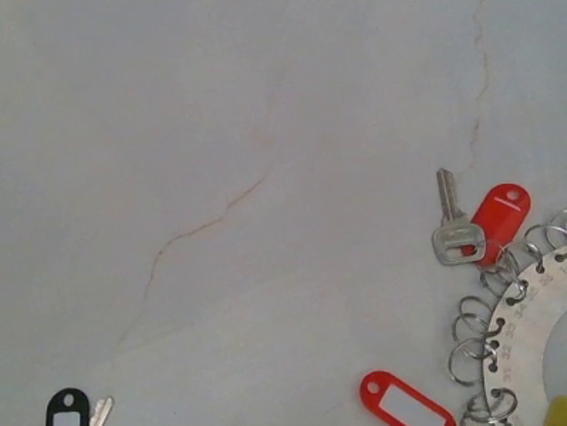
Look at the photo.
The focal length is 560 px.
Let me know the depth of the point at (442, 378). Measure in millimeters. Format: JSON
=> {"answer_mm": 273}
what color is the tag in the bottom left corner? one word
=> Black
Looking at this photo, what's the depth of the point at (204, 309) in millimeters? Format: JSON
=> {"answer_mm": 289}
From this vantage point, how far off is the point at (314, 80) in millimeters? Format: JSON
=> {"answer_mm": 332}
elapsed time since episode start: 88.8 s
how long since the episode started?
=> 88.8 s
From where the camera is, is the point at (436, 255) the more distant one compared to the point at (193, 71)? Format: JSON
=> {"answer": false}
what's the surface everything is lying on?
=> A pale grey, marble-like surface with thin brownish veins or cracks.
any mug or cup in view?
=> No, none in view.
